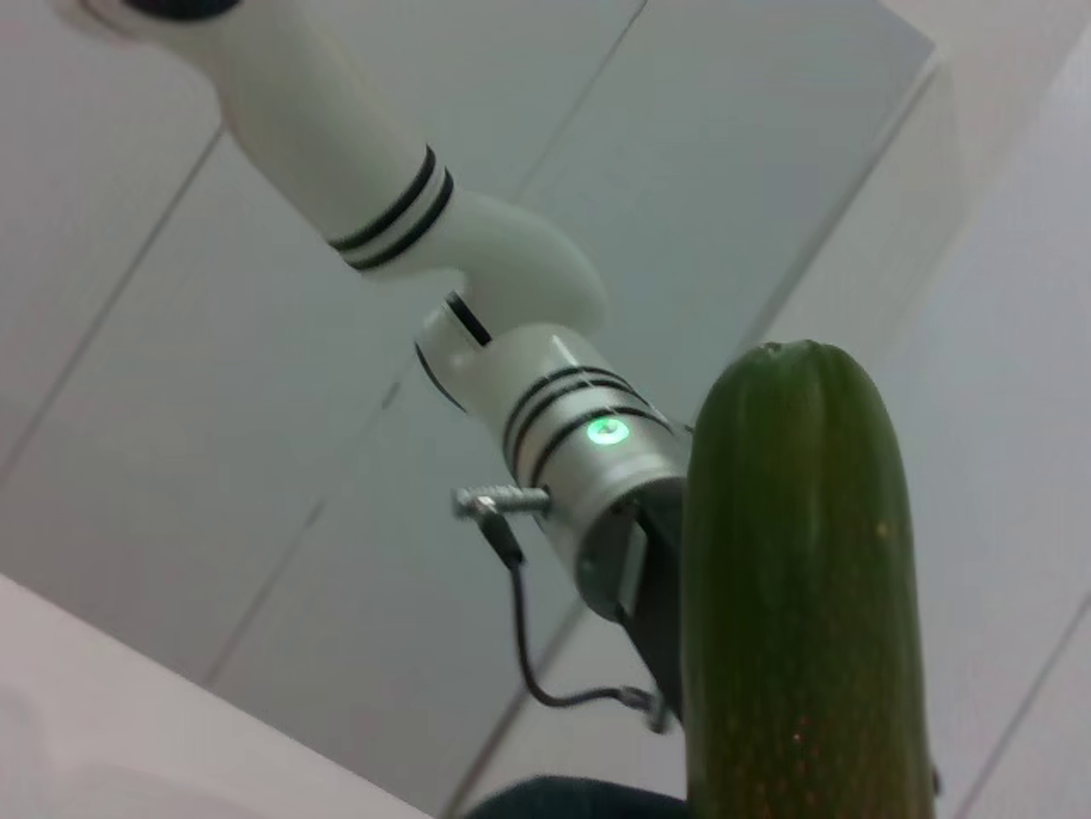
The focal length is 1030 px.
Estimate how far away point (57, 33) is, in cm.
102.9
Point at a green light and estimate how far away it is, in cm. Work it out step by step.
Location: (607, 430)
Endpoints: (587, 431), (629, 431)
Size in the image = 629 - 587 = 42 px
True size ~ 1.6 cm
Depth = focal length * true size / size in the image = 1030 * 1.6 / 42 = 39.2 cm
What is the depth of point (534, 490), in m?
0.379
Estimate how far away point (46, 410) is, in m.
1.080
